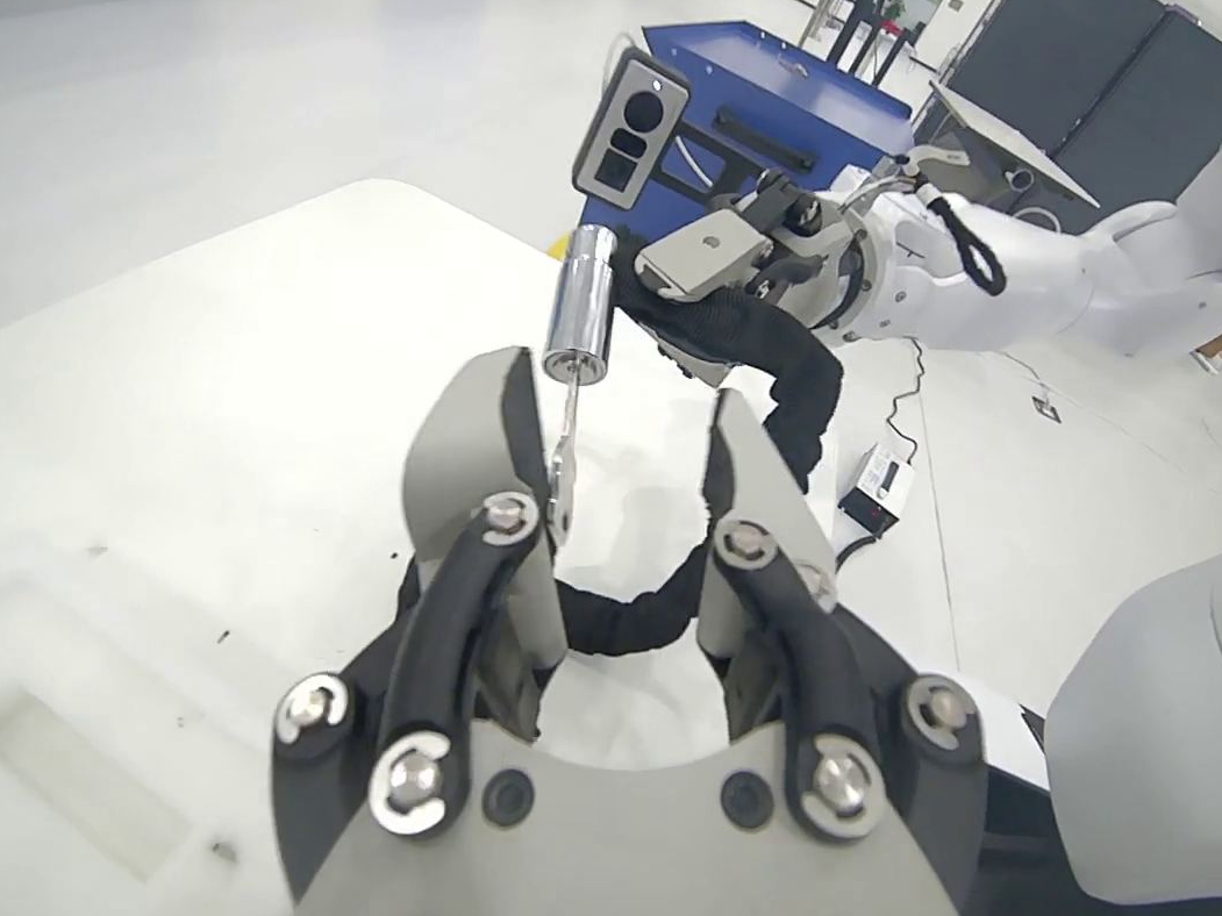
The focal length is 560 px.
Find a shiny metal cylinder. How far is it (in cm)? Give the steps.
Location: (577, 352)
Endpoints: (555, 301), (612, 306)
Size in pixels = sqrt((612 - 555)^2 + (306 - 301)^2) = 57 px
True size ≈ 1.6 cm
Distance from the camera = focal length * true size / size in pixels = 560 * 1.6 / 57 = 15.7 cm
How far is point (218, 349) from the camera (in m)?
0.39
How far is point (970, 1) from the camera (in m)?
4.75
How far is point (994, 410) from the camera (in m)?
2.15
